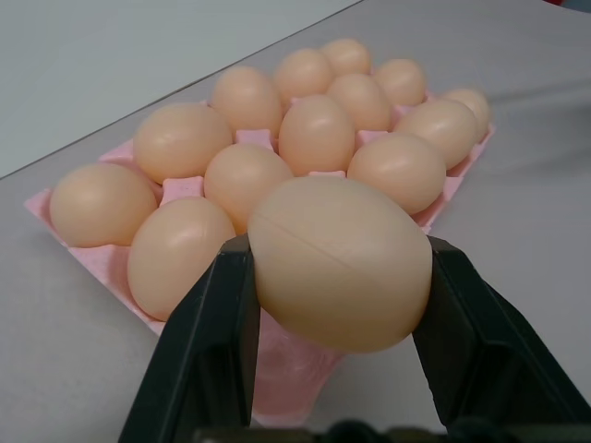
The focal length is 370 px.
tan-orange egg pixel: [340, 263]
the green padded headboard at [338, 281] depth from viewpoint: No green padded headboard in view
true distance the spot at pixel [64, 213] to the spot at pixel [116, 393]: 6.6 cm
